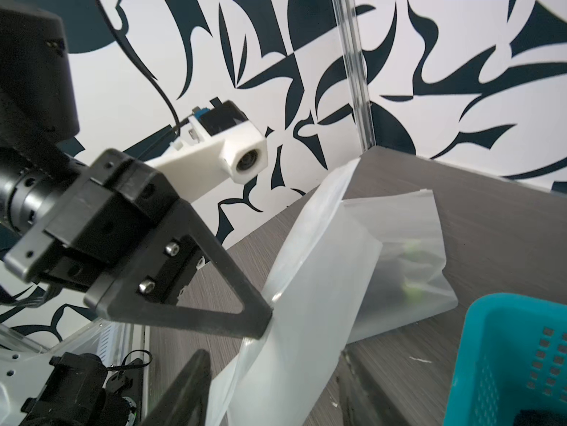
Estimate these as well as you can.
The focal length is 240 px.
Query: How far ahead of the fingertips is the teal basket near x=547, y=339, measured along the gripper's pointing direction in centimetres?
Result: About 7.9 centimeters
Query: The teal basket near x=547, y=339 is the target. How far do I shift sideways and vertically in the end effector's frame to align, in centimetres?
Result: Right by 22.1 centimeters, down by 8.5 centimeters
